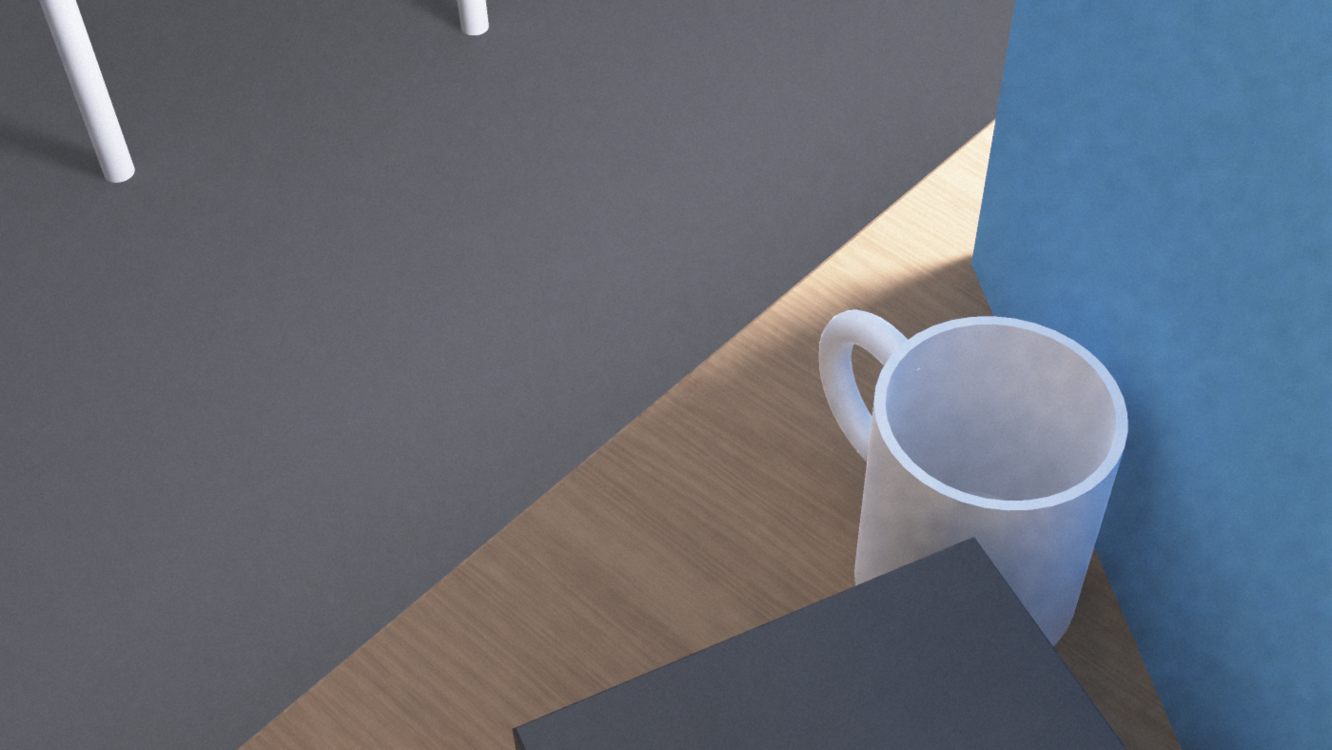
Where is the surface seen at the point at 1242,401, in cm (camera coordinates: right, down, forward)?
(13.6, 0.6, 39.4)

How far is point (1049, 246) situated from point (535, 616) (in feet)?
0.626

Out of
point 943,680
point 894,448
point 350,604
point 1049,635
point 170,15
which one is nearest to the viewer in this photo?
point 943,680

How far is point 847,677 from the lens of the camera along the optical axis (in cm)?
37.9

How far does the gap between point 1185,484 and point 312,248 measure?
1156 mm

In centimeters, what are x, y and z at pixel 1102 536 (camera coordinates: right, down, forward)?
(13.1, 4.8, 50.1)

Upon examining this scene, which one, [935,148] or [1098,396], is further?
[935,148]

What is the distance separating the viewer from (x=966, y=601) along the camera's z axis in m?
0.391

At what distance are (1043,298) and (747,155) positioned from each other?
1055 mm

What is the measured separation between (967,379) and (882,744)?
0.142m

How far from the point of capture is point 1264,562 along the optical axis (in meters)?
0.395

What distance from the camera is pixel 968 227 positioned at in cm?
60.0

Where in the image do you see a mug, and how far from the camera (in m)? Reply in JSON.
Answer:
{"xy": [983, 442], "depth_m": 0.500}

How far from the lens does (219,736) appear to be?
1.175 m

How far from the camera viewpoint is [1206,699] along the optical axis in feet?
1.449

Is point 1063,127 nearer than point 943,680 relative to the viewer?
No

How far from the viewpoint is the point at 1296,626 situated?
0.384m

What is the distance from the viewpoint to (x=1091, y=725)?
0.370 meters
